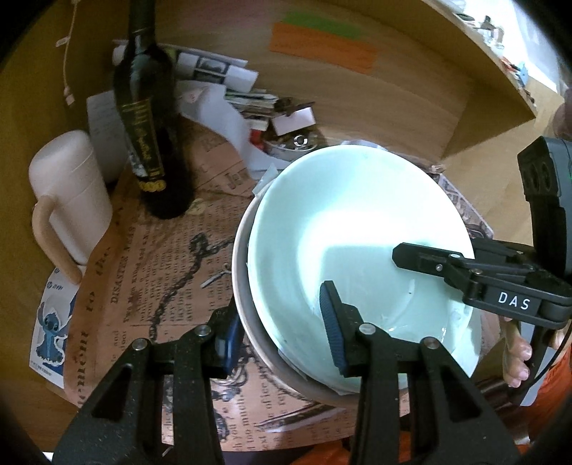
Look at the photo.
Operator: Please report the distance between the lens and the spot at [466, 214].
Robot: 42.7cm
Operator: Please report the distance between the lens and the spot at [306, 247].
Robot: 14.6cm
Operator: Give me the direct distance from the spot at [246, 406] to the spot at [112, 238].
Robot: 22.7cm
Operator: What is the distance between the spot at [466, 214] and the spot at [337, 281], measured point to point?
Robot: 52.2cm
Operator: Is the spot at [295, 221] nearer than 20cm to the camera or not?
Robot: yes
